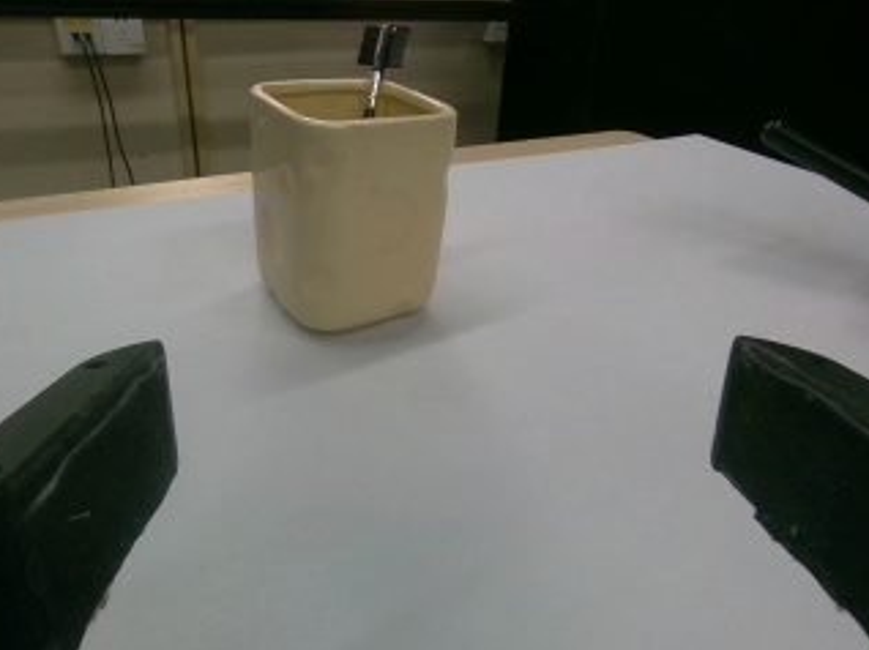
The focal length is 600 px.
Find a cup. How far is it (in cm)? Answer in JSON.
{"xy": [351, 170], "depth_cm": 25.4}
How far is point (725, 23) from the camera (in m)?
1.13
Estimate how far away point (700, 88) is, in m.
1.21
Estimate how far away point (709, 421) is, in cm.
27.0
